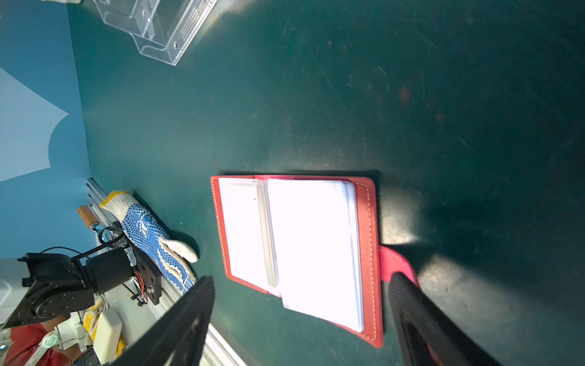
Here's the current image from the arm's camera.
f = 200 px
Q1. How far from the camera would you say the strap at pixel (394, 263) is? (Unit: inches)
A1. About 4.7 inches

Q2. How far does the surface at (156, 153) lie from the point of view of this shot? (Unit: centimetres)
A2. About 28.2 centimetres

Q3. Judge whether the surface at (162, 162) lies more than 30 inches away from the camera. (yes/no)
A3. No

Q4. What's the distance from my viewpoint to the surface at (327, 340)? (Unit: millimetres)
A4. About 163 millimetres

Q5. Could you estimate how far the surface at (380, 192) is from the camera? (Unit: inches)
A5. About 4.8 inches

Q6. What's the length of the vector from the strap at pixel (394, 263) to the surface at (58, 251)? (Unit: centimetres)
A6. About 81.5 centimetres

